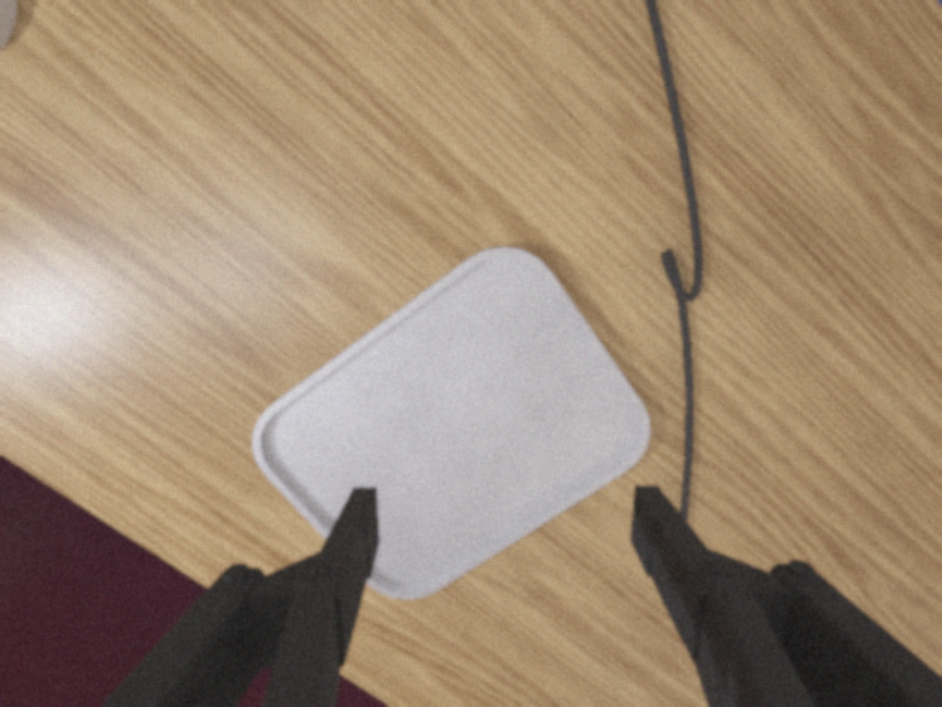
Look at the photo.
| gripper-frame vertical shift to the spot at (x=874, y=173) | Up by 91 millimetres. |
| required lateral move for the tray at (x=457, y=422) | Left. |
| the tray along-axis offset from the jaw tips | 226 millimetres. |
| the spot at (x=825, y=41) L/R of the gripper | Right. |
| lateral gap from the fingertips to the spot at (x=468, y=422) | Left by 9 millimetres. |
